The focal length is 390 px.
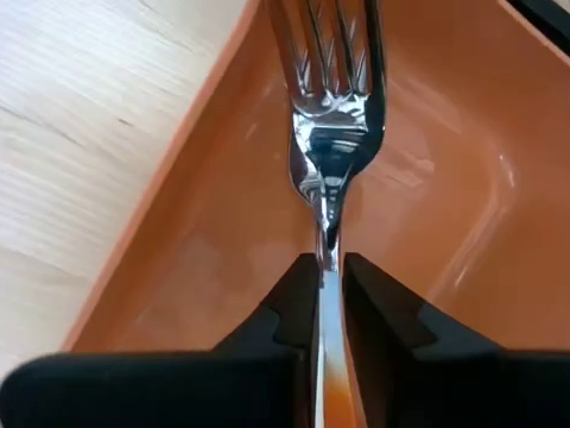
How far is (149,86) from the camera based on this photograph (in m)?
0.136

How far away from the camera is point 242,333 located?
0.065 metres

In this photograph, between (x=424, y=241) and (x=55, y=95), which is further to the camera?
(x=424, y=241)

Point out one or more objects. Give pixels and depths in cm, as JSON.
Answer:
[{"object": "silver fork", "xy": [328, 124], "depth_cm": 10.8}]

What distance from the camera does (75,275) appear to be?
0.147 metres

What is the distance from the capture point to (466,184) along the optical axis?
0.158m

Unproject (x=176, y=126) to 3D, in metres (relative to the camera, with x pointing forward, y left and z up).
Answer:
(0.140, 0.039, 0.032)

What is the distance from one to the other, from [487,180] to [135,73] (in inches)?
5.59

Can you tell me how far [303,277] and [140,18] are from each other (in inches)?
4.15

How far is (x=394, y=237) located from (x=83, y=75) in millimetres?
131

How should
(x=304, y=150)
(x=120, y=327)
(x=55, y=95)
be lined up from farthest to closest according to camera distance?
1. (x=120, y=327)
2. (x=55, y=95)
3. (x=304, y=150)

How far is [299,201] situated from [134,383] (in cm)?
12.1

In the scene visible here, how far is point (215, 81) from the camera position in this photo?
13.8 centimetres

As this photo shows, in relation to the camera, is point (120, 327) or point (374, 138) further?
point (120, 327)

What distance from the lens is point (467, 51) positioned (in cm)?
13.2

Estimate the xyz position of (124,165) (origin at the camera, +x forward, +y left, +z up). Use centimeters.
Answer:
(14.1, 5.9, 1.7)

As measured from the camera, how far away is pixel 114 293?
15.1 cm

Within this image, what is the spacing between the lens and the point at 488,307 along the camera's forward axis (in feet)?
0.470
